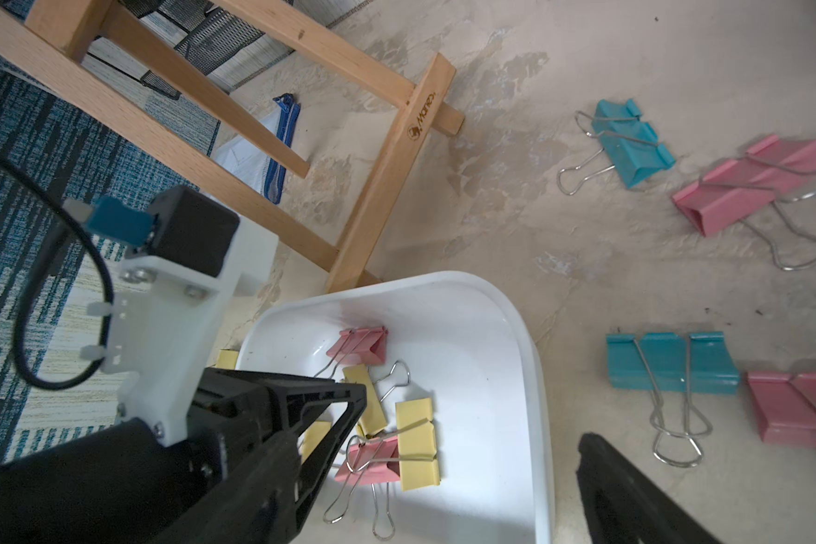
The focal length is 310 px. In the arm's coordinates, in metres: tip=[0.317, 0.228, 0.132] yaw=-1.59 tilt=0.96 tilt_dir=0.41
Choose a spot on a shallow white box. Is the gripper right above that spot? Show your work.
Shallow white box: at (538, 386)
Spot straight below the gripper: (539, 432)
Error right in the picture: about 0.019 m
Error up in the picture: about 0.021 m
Picture right, in the arm's axes = (cos(yaw), sin(yaw)) = (cos(-1.59), sin(-1.59)) = (-0.019, -1.000)
Picture up, in the arm's axes = (-sin(yaw), cos(yaw)) = (1.000, -0.019)
Move = error right * picture right + error up * picture up = 0.019 * (-0.019, -1.000) + 0.021 * (1.000, -0.019) = (0.021, -0.019) m
New position = tip + move = (0.317, 0.228) + (0.021, -0.019) = (0.338, 0.209) m
Distance to move = sqrt(0.021^2 + (-0.019)^2) = 0.028 m
Lined up (within 0.02 m)? 0.028 >= 0.02, so no
